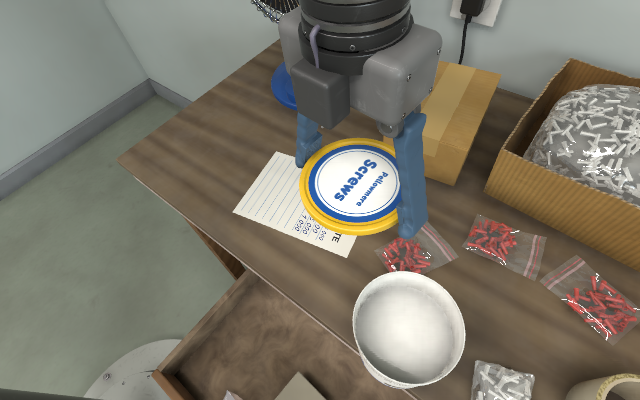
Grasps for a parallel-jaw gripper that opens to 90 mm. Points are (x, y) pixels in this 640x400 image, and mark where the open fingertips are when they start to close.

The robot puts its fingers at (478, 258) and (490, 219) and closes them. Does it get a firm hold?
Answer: Yes

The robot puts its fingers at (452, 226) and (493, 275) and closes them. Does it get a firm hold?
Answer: No

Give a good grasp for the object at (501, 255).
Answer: [[466, 224], [517, 258]]

